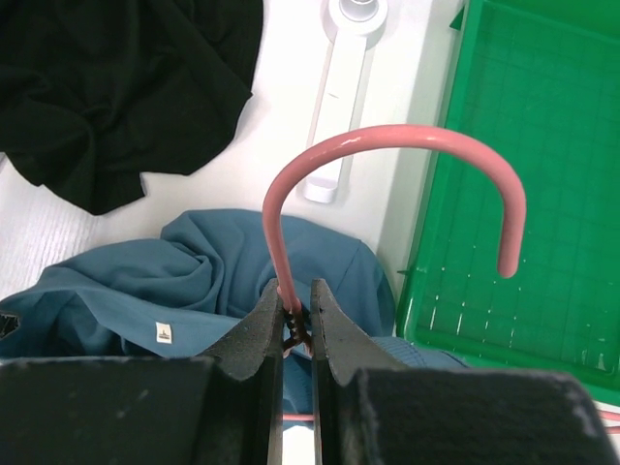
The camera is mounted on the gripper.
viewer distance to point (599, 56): 390 millimetres
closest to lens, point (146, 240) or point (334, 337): point (334, 337)
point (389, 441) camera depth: 35 millimetres
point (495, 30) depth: 382 millimetres
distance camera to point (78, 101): 318 millimetres
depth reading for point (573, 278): 360 millimetres
